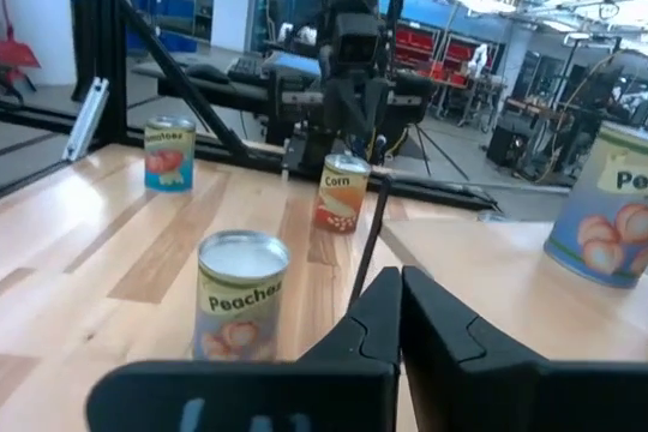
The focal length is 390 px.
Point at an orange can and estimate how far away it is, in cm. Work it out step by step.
Position in the image: (346, 168)
Endpoints: (333, 230), (350, 155)
Span in the image = √((350 - 333)² + (230 - 155)²) = 77 px
Actual span ≈ 10.9 cm
Distance from the camera = focal length · actual span / span in the image = 390 · 10.9 / 77 = 55.2 cm
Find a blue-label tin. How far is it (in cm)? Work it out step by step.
Position in the image: (169, 131)
Endpoints: (169, 117), (169, 191)
Span in the image = 191 - 117 = 74 px
Actual span ≈ 10.4 cm
Distance from the camera = focal length · actual span / span in the image = 390 · 10.4 / 74 = 54.8 cm
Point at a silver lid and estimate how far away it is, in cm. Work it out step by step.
Position in the image: (246, 256)
Endpoints: (200, 248), (288, 261)
Span in the image = √((288 - 200)² + (261 - 248)²) = 89 px
Actual span ≈ 6.3 cm
Distance from the camera = focal length · actual span / span in the image = 390 · 6.3 / 89 = 27.6 cm
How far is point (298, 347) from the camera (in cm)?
34.5
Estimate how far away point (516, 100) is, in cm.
477.7
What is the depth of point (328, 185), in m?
0.542
